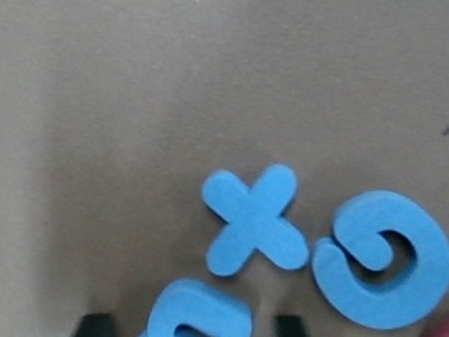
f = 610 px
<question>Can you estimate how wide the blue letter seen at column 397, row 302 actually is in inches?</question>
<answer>About 1.2 in</answer>
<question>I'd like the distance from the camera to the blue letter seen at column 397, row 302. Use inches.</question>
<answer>About 5.6 in</answer>
